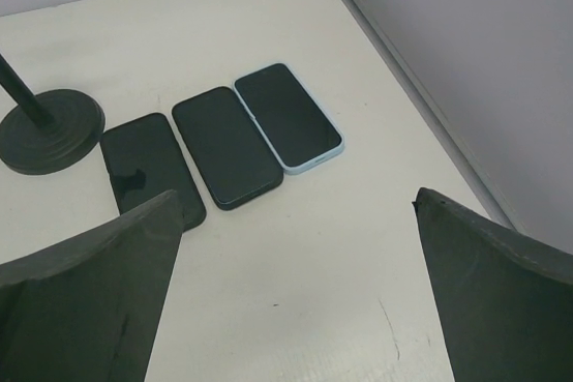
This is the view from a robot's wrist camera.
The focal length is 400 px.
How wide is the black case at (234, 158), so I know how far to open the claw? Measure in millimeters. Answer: roughly 75 mm
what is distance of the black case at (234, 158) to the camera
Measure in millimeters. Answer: roughly 417 mm
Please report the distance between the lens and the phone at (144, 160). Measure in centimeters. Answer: roughly 41.8 cm
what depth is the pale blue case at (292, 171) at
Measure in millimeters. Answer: roughly 412 mm
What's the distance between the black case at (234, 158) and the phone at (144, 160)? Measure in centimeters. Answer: roughly 9.4 cm
